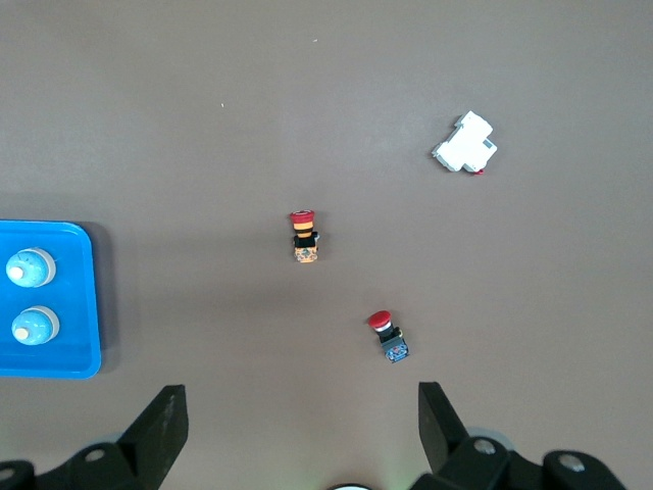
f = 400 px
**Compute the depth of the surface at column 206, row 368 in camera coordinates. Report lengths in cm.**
Roughly 67.4 cm from the viewpoint.

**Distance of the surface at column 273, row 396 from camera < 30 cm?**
nope

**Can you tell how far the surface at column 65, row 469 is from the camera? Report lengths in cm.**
Approximately 10.0 cm.

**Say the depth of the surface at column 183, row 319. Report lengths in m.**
Depth: 0.659 m.

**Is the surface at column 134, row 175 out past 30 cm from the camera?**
yep

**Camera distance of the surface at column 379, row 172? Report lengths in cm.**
Somewhere near 60.6 cm.

